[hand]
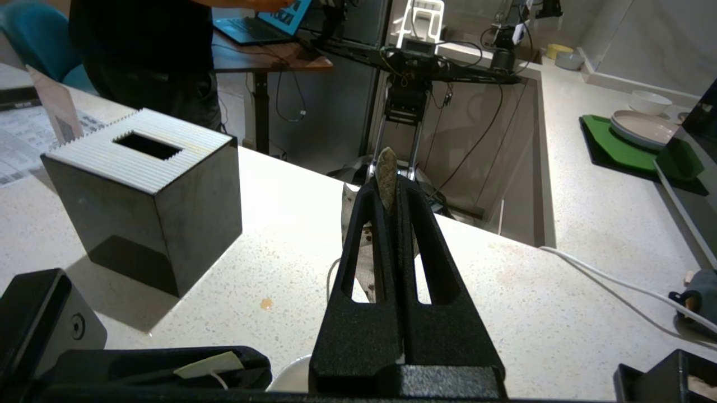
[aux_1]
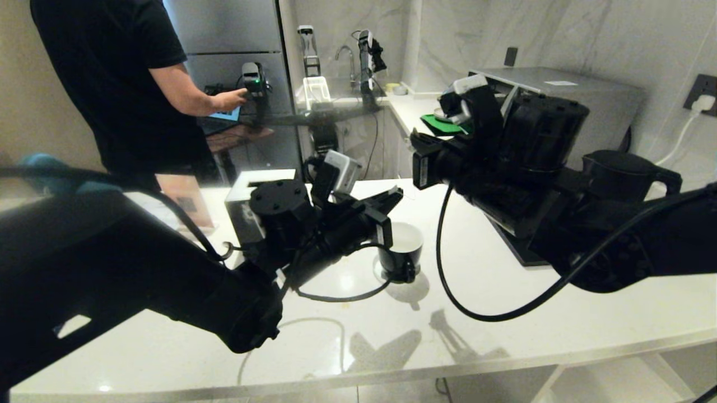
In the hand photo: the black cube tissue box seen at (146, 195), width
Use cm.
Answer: 19.9 cm
